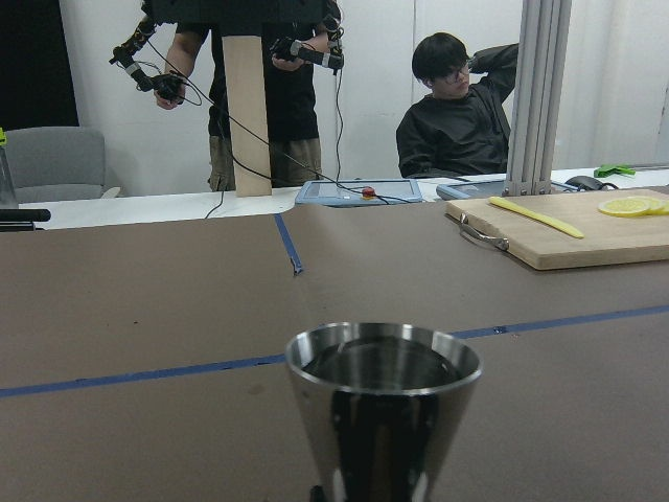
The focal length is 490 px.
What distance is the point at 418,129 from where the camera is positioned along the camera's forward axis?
194.8cm

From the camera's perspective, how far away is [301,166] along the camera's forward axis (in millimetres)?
1662

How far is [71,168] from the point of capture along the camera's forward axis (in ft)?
6.957

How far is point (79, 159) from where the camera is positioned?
2.115 metres

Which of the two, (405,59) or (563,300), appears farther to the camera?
(405,59)

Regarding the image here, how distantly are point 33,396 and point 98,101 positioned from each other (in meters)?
2.353

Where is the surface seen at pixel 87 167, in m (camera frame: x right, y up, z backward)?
(-1.088, 0.377, -2.133)

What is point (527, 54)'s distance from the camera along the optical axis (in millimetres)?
694

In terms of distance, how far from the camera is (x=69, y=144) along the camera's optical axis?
2.089 m

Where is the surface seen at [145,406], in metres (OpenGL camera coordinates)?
(-0.115, -0.093, -0.296)

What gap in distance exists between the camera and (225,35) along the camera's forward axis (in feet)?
3.859

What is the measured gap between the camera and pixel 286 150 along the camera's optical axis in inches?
65.19

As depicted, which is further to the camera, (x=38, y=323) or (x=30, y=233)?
(x=30, y=233)

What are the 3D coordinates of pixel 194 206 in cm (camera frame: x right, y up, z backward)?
(-35.1, 11.8, -121.8)

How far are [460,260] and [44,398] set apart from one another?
391mm

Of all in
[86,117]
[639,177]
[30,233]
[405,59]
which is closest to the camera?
[30,233]

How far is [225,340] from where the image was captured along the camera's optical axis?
369 millimetres

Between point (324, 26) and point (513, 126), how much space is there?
738 mm

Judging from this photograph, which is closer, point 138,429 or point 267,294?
point 138,429

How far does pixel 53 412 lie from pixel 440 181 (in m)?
1.289

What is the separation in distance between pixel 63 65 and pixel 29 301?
6.980ft

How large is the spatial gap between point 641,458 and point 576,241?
1.009 ft

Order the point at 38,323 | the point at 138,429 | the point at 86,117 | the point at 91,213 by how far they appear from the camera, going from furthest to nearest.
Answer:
the point at 86,117 > the point at 91,213 > the point at 38,323 > the point at 138,429
